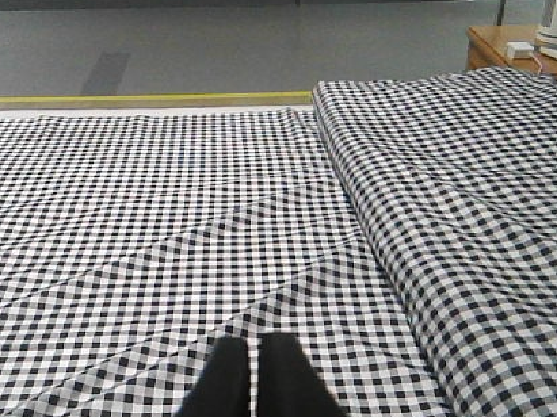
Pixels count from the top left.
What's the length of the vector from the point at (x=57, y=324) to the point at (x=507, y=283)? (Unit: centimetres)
54.1

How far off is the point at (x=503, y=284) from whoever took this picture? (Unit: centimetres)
76.2

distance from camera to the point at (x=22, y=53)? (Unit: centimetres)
381.1

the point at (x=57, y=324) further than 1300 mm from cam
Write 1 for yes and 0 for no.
0

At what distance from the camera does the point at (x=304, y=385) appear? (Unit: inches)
3.8

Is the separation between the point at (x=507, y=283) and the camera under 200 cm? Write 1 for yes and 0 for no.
1

